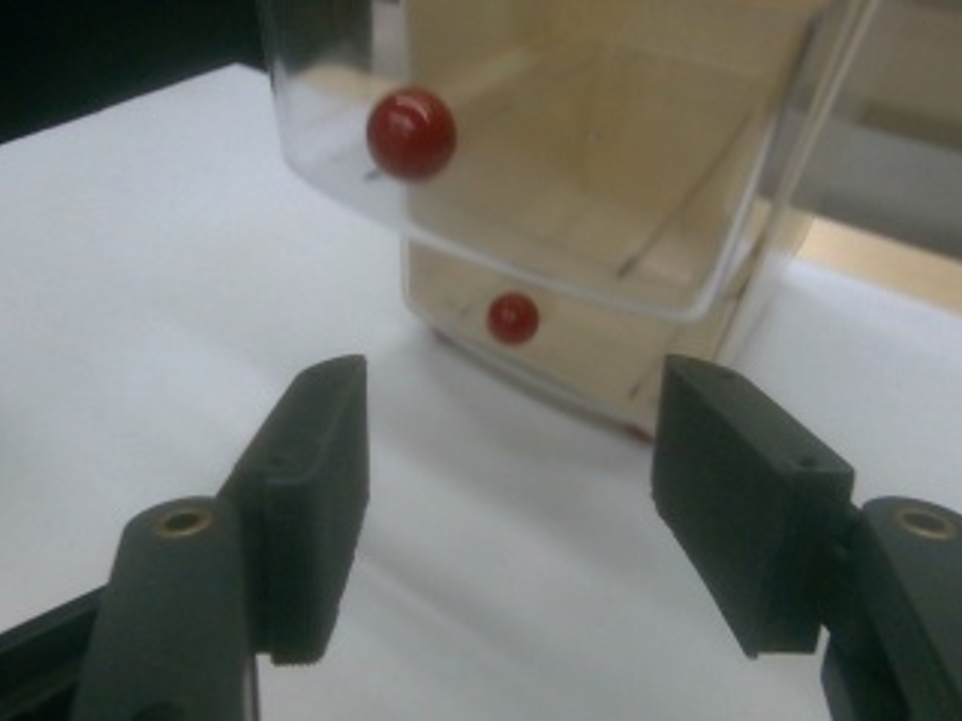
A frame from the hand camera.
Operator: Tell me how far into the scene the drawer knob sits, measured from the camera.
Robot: 0.208 m
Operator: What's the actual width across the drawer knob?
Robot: 0.016 m
